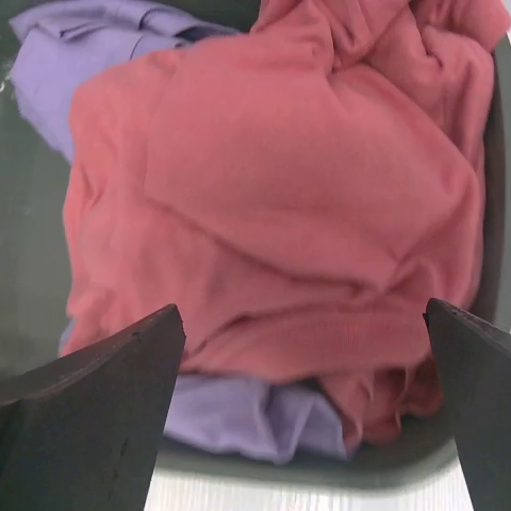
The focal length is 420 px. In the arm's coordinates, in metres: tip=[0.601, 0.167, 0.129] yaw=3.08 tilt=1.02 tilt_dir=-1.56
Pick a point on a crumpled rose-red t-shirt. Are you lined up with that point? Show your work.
Crumpled rose-red t-shirt: pixel (286, 181)
Where the gripper would land, going straight down: (314, 311)
Error right in the picture ≈ -0.010 m
Error up in the picture ≈ 0.054 m
Picture right, in the arm's axes = (cos(yaw), sin(yaw)) = (cos(3.08), sin(3.08)) = (-0.998, 0.062)
Picture up, in the arm's axes = (-sin(yaw), cos(yaw)) = (-0.062, -0.998)
Move = error right × picture right + error up × picture up = -0.010 × (-0.998, 0.062) + 0.054 × (-0.062, -0.998) = (0.007, -0.055) m
Target = tip + move = (0.601, 0.167) + (0.007, -0.055) = (0.608, 0.112) m
Distance to move = √(0.007² + (-0.055)²) = 0.055 m
Lined up (within 0.02 m)? 0.055 ≥ 0.02, so no
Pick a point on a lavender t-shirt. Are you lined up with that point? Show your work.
Lavender t-shirt: pixel (84, 53)
Where the gripper would land, going straight down: (314, 311)
Error right in the picture ≈ -0.134 m
Error up in the picture ≈ 0.147 m
Picture right, in the arm's axes = (cos(yaw), sin(yaw)) = (cos(3.08), sin(3.08)) = (-0.998, 0.062)
Picture up, in the arm's axes = (-sin(yaw), cos(yaw)) = (-0.062, -0.998)
Move = error right × picture right + error up × picture up = -0.134 × (-0.998, 0.062) + 0.147 × (-0.062, -0.998) = (0.125, -0.155) m
Target = tip + move = (0.601, 0.167) + (0.125, -0.155) = (0.726, 0.012) m
Distance to move = √(0.125² + (-0.155)²) = 0.199 m
Lined up (within 0.02 m)? 0.199 ≥ 0.02, so no
